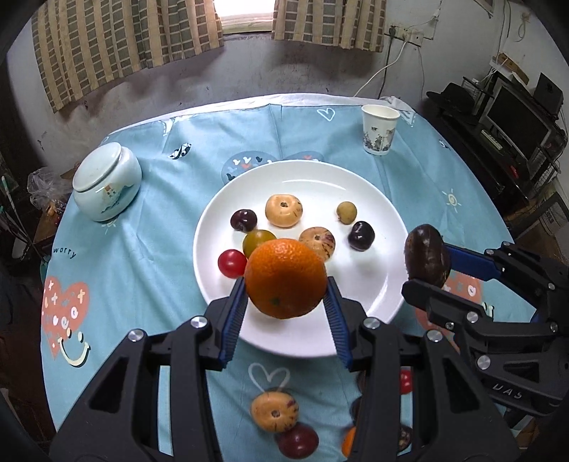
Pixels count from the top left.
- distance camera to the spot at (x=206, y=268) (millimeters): 220
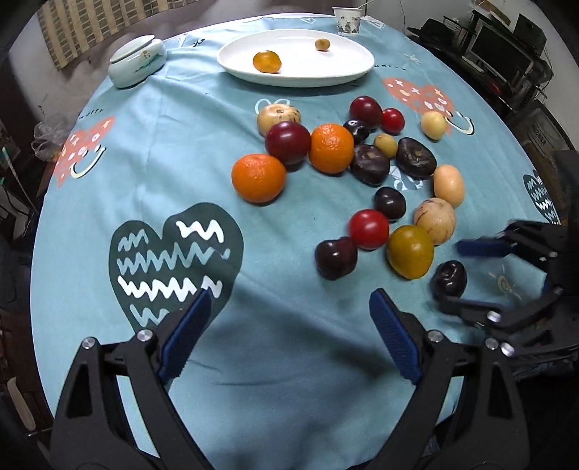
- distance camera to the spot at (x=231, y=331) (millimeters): 145
